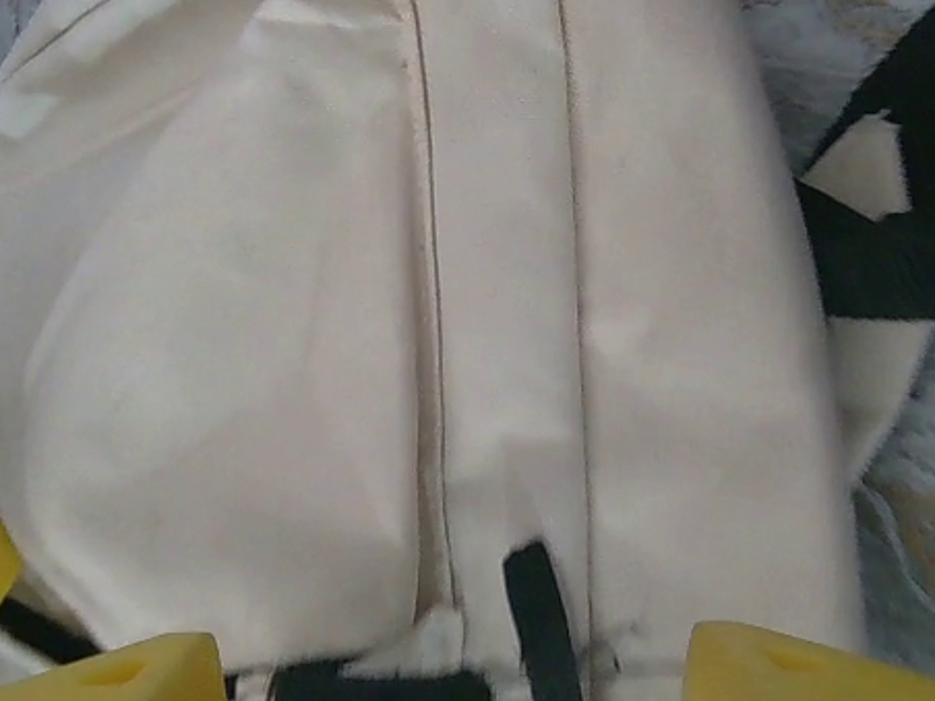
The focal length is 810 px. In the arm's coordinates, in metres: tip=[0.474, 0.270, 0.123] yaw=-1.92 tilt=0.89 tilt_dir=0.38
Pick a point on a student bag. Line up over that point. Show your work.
Student bag: pixel (298, 278)
Spot straight below the gripper: (690, 606)
Gap right in the picture: about -0.077 m
Gap up in the picture: about 0.070 m
Picture right, in the arm's axes = (cos(yaw), sin(yaw)) = (cos(-1.92), sin(-1.92)) = (-0.342, -0.940)
Picture up, in the arm's axes = (-sin(yaw), cos(yaw)) = (0.940, -0.342)
Move = gap right * picture right + gap up * picture up = -0.077 * (-0.342, -0.940) + 0.070 * (0.940, -0.342) = (0.092, 0.048) m
Target = tip + move = (0.474, 0.270) + (0.092, 0.048) = (0.566, 0.318) m
Distance to move = sqrt(0.092^2 + 0.048^2) = 0.104 m
Already lined up (within 0.02 m)? 0.104 >= 0.02, so no
